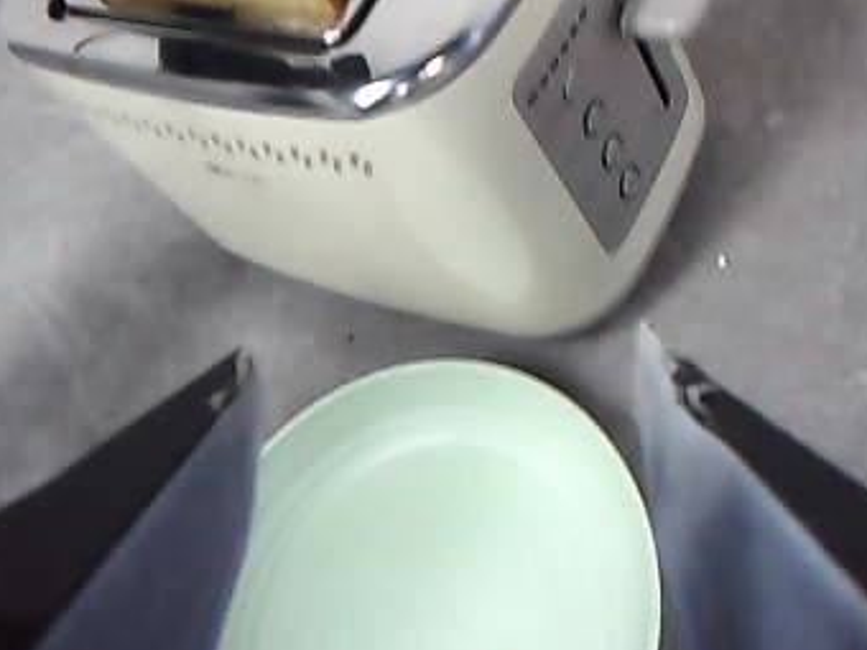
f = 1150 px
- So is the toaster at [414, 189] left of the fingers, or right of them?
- Left
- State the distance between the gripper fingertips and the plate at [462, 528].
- 34.8 cm
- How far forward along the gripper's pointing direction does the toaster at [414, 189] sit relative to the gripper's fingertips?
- 25.9 cm
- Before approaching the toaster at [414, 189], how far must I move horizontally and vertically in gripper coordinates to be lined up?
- 1.5 cm left, 8.1 cm down
